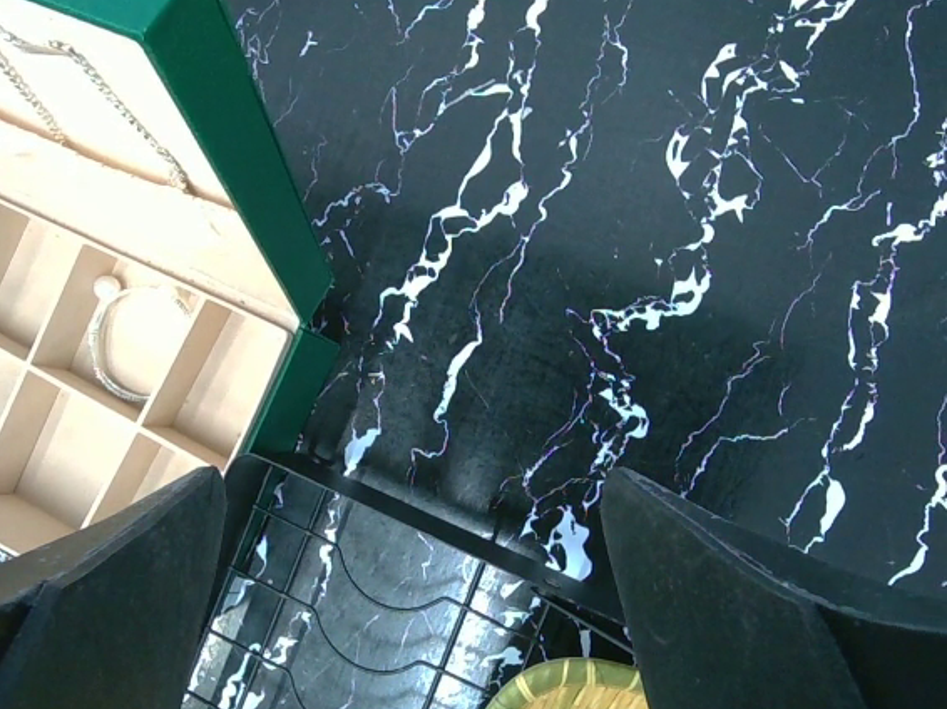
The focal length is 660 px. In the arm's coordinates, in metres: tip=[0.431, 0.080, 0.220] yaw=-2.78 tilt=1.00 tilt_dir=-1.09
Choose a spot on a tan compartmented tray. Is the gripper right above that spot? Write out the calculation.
Tan compartmented tray: at (0, 430)
Going straight down, the gripper lands at: (484, 478)
Gap right in the image: about -0.271 m
Gap up in the image: about 0.027 m
Image right, in the arm's axes = (cos(yaw), sin(yaw)) = (cos(-2.78), sin(-2.78)) = (-0.935, -0.354)
Image up, in the arm's axes = (-sin(yaw), cos(yaw)) = (0.354, -0.935)
Move = gap right * image right + gap up * image up = -0.271 * (-0.935, -0.354) + 0.027 * (0.354, -0.935) = (0.263, 0.071) m
New position = tip + move = (0.431, 0.080) + (0.263, 0.071) = (0.694, 0.151) m
Distance to move = sqrt(0.263^2 + 0.071^2) = 0.272 m
Lined up (within 0.02 m)? 0.272 >= 0.02, so no
